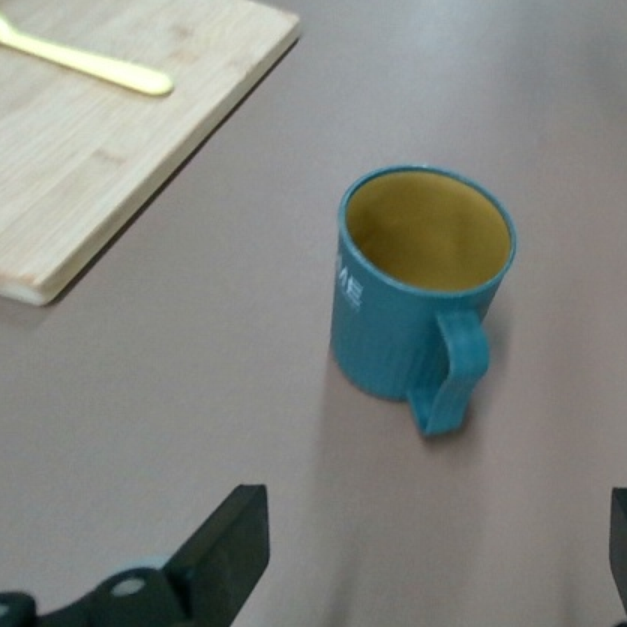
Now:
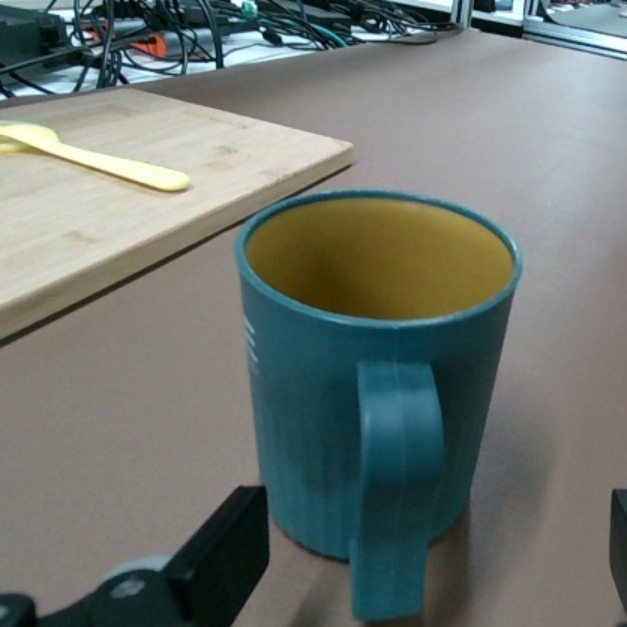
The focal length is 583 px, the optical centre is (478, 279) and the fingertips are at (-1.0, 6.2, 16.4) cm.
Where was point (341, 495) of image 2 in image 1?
[408, 369]
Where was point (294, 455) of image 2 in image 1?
[382, 350]
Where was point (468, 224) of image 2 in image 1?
[479, 197]
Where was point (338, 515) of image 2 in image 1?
[404, 378]
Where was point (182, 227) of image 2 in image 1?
[187, 137]
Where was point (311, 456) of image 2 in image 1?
[393, 353]
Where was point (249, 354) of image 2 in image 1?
[348, 296]
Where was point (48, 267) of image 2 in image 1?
[103, 193]
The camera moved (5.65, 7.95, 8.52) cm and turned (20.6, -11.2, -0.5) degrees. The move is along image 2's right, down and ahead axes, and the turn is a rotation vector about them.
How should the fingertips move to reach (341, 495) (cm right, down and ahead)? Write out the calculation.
Same point in image 1: (408, 369)
Lens distortion: small
Without the rotation = (408, 369) rotated by (-20.6, 11.2, 0.5) degrees = (520, 607)
Shift in x = 520 - 341 = 179 px
Pixels from centre = 520 - 478 = 42 px
Depth = (focal length * move right - pixels from centre * move ahead) / shift = (583 * 5.65 - 42 * 8.52) / 179 = (3293.95 - 357.84) / 179 = 2936.11 / 179 = 16.4 cm
Right of the camera = (x - centre x) * depth / focal length = (341 - 478) * 16.4 / 583 = -3.9 cm
Down from the camera = (y - centre y) * depth / focal length = (495 - 279) * 16.4 / 583 = 6.1 cm
Offset = (right, down, depth) - fingertips = (-3.9, 6.1, 16.4) - (-1.0, 6.2, 16.4) = (-2.9, -0.1, 0.0) cm
If I closed now, would that point be between the fingertips? maybe
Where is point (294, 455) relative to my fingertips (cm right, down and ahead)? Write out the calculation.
Same point in image 1: (382, 350)
Lens distortion: small
Without the rotation = (382, 350) rotated by (-20.6, 11.2, 0.5) degrees = (492, 580)
Shift in x = 492 - 294 = 198 px
Pixels from centre = 492 - 478 = 14 px
Depth = (focal length * move right - pixels from centre * move ahead) / shift = (583 * 5.65 - 14 * 8.52) / 198 = (3293.95 - 119.28) / 198 = 3174.67 / 198 = 16.0 cm
Right of the camera = (x - centre x) * depth / focal length = (294 - 478) * 16.0 / 583 = -5.0 cm
Down from the camera = (y - centre y) * depth / focal length = (455 - 279) * 16.0 / 583 = 4.8 cm
Offset = (right, down, depth) - fingertips = (-5.0, 4.8, 16.0) - (-1.0, 6.2, 16.4) = (-4.0, -1.4, -0.4) cm
If I closed now, would that point be between the fingertips? maybe
